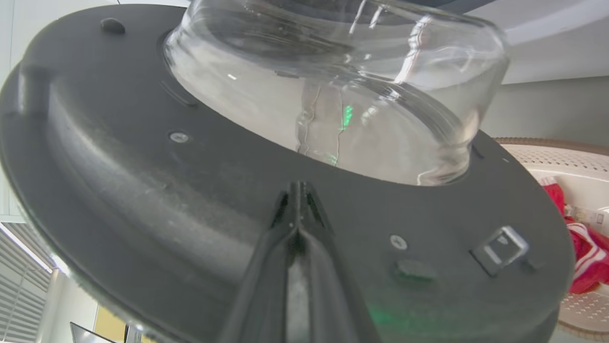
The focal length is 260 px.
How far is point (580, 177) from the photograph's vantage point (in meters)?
0.424

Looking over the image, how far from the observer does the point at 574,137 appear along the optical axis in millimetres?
448

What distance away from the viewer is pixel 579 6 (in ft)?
0.836

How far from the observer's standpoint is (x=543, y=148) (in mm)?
383

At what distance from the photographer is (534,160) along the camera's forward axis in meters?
0.453

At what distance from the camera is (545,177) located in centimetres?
47.0

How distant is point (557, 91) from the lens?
0.469m

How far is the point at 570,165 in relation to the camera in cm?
41.4

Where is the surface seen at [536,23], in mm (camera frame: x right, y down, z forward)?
(268, -171, 301)

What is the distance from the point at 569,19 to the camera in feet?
0.908
